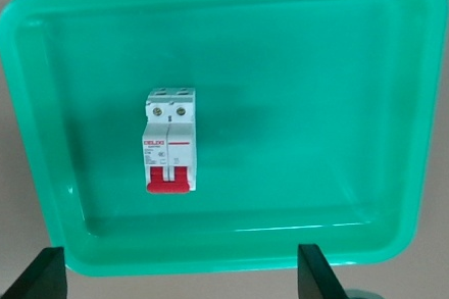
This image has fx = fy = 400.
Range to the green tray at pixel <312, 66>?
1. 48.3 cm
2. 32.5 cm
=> 2. 32.5 cm
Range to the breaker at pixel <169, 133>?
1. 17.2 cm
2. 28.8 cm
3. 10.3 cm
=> 2. 28.8 cm
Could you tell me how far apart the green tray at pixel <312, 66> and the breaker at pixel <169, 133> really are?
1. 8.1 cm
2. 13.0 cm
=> 2. 13.0 cm
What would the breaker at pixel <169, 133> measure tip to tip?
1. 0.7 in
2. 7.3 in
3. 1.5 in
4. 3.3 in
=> 4. 3.3 in
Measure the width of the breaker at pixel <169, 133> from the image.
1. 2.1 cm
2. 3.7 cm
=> 2. 3.7 cm
